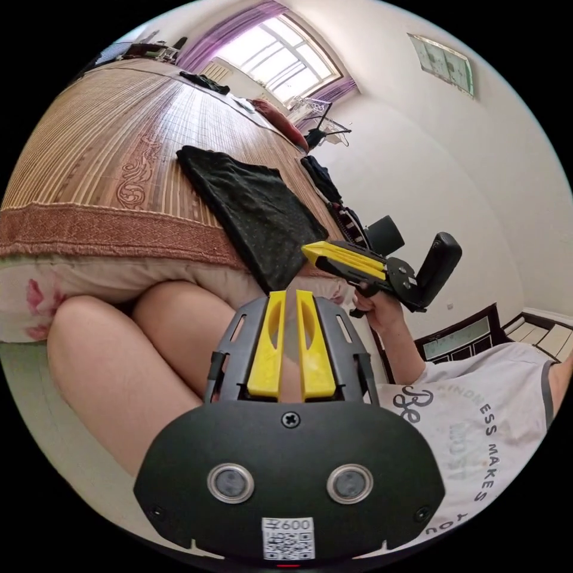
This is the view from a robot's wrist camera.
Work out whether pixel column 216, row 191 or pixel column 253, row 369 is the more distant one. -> pixel column 216, row 191
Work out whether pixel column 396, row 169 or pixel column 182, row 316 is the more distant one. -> pixel column 396, row 169
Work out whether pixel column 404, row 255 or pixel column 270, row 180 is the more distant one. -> pixel column 404, row 255
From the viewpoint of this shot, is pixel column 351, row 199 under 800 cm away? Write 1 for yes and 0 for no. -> 1
